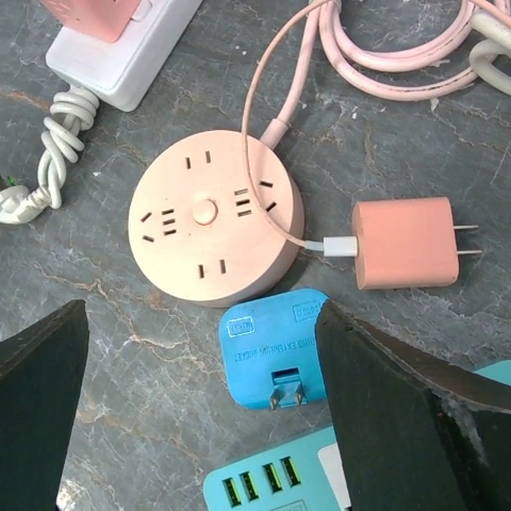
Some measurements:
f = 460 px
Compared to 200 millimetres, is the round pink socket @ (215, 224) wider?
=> No
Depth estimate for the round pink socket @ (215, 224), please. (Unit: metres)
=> 0.255 metres
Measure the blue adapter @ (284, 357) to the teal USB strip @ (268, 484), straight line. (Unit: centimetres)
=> 6.1 centimetres
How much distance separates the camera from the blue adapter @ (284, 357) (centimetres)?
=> 23.8 centimetres
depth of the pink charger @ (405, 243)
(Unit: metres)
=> 0.213 metres
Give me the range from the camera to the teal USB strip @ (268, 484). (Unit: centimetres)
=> 21.5 centimetres
